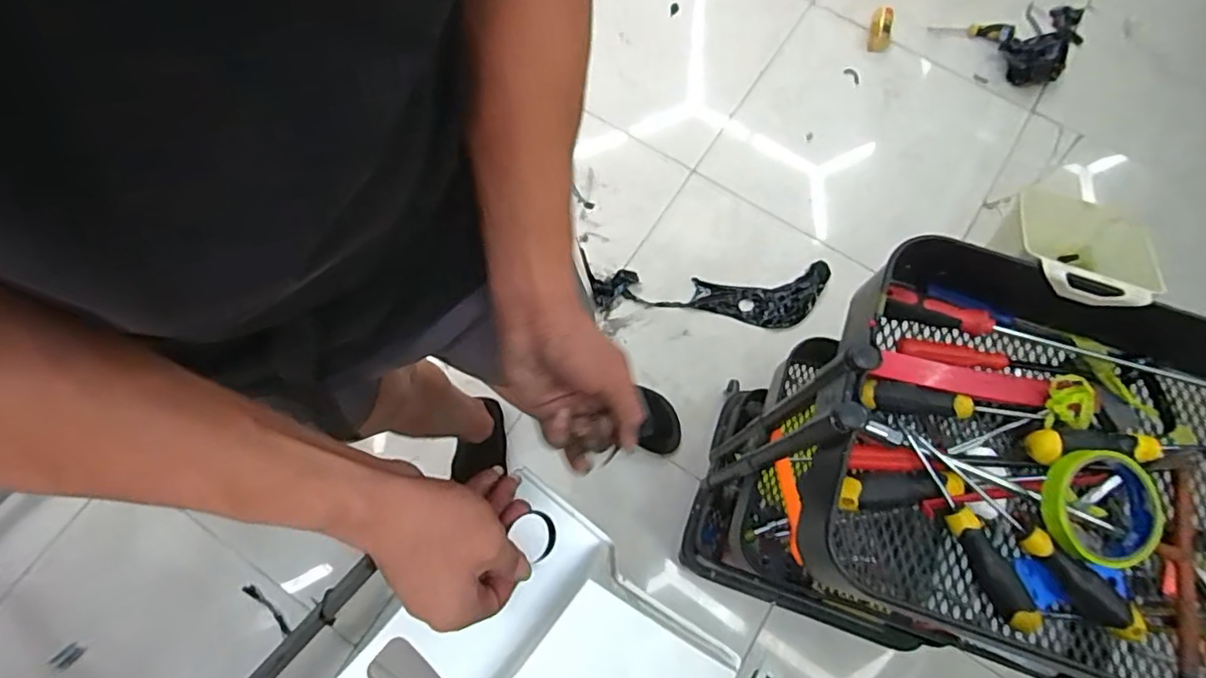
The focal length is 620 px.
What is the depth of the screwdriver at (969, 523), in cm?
51.0
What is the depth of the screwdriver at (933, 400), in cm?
54.8
